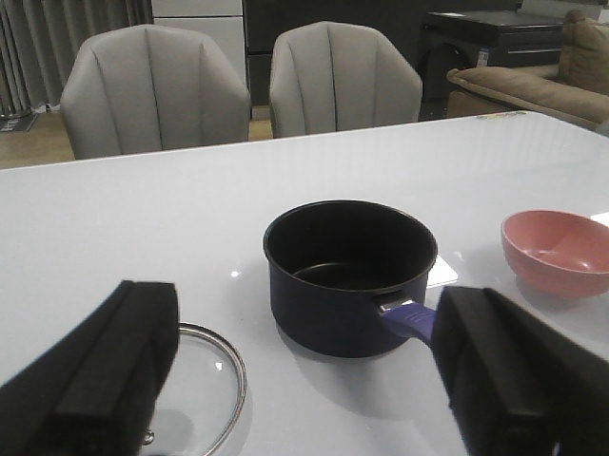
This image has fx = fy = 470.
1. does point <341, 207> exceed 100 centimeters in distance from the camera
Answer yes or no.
no
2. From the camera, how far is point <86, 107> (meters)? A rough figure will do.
Looks like 1.18 meters.
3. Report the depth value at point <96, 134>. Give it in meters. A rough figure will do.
1.21 meters from the camera.
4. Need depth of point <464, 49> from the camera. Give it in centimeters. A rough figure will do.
Close to 206 centimeters.
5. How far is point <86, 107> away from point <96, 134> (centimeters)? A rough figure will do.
Just about 7 centimeters.
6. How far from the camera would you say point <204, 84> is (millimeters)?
Depth: 1301 millimeters.
